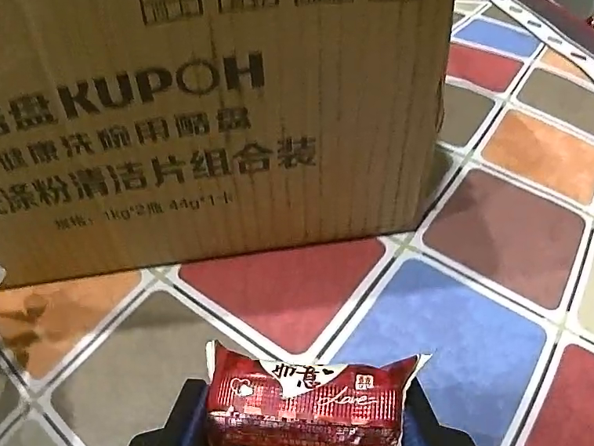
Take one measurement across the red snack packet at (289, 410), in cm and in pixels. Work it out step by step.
Actual size: about 4.3 cm
Opposite edges: (206, 404), (401, 419)
Apparent size = sqrt((401 - 206)^2 + (419 - 404)^2) = 196 px
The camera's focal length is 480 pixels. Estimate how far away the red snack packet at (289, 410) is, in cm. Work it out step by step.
Depth = focal length * actual size / apparent size = 480 * 4.3 / 196 = 10.5 cm
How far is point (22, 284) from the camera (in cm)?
19.4
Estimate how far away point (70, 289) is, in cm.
19.7
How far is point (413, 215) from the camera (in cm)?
20.1
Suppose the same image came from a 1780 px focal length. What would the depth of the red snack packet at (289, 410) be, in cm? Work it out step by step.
Depth = focal length * actual size / apparent size = 1780 * 4.3 / 196 = 39.1 cm
